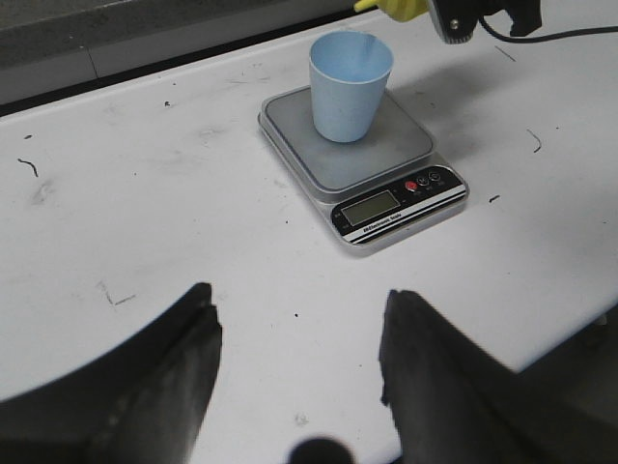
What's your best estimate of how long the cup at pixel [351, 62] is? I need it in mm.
100 millimeters
